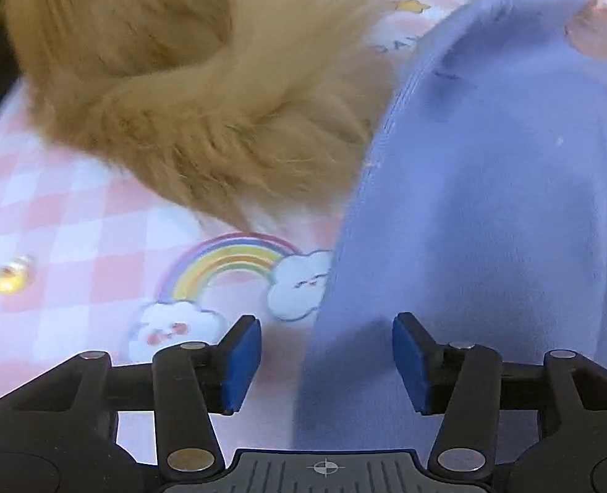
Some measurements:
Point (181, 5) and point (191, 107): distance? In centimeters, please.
6.0 centimeters
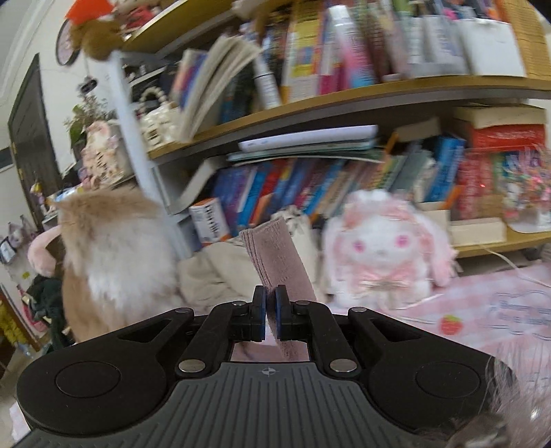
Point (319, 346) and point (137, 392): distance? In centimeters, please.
4.8 centimeters
